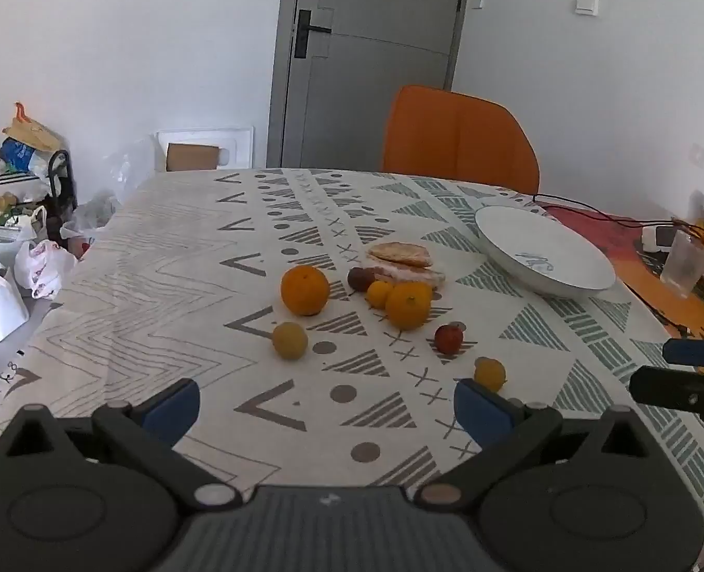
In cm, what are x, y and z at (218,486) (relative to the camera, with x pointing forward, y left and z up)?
(6.0, 2.4, -3.6)

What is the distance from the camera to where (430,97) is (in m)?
0.89

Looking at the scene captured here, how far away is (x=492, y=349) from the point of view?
32.0cm

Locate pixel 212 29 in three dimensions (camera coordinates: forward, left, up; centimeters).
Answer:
(133.5, 58.5, 112.0)

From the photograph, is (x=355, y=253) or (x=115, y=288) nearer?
(x=115, y=288)

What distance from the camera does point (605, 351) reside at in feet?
1.12

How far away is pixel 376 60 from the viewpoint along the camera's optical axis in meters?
1.60

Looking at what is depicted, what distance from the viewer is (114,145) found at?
1.48 meters

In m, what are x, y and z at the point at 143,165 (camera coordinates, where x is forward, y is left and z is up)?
(1.417, 0.876, 0.516)

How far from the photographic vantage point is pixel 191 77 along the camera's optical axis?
56.38 inches

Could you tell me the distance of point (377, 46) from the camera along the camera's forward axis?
156.0 cm

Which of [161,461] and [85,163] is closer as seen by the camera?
[161,461]

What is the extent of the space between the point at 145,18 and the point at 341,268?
1.66m

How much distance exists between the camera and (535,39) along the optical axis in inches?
44.69

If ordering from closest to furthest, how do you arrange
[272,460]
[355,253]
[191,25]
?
1. [272,460]
2. [355,253]
3. [191,25]

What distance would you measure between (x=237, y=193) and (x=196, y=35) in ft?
4.46

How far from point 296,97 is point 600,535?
6.015 ft

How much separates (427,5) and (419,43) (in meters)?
0.21

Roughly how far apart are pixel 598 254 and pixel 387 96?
1.53 metres

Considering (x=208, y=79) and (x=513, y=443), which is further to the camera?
(x=208, y=79)

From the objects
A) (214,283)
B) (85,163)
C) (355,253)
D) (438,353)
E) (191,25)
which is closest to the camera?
(438,353)

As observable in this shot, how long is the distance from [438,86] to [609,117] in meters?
1.03

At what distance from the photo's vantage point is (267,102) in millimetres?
1599
